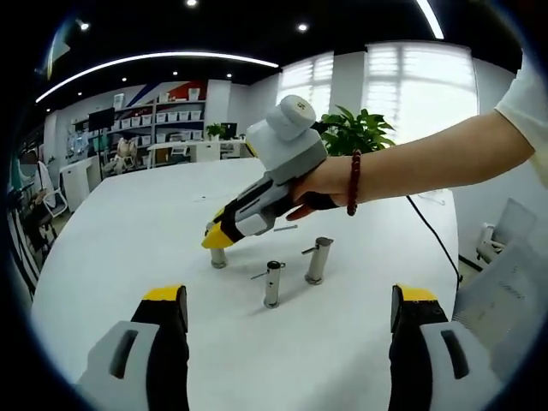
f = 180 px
Less than 0.2 m between the lens and the point at [429, 256]?
1. Yes
2. No
-> 2
From the camera, how far is the point at [409, 80]?
1. 3.0 m
2. 0.4 m
3. 0.8 m
4. 1.5 m
-> 4
Estimate depth: the point at [398, 107].
1. 2.7 m
2. 1.8 m
3. 3.9 m
-> 2
What is the depth value of the point at [235, 92]?
1. 2.3 m
2. 4.6 m
-> 2
